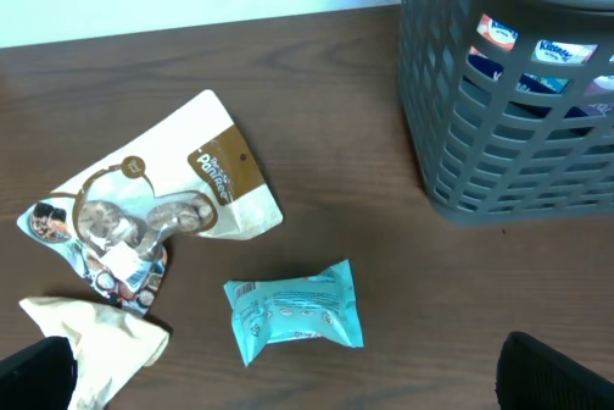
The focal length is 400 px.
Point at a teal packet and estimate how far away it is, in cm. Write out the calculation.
Pixel: (297, 309)
Edges: (233, 325), (354, 303)
Apparent size = sqrt((354 - 233)^2 + (325 - 303)^2) = 123 px
Actual size ≈ 11.0 cm
Depth = focal length * actual size / apparent size = 400 * 11.0 / 123 = 35.8 cm
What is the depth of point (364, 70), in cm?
52.7
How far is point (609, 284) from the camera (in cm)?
35.5
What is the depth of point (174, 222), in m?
0.404
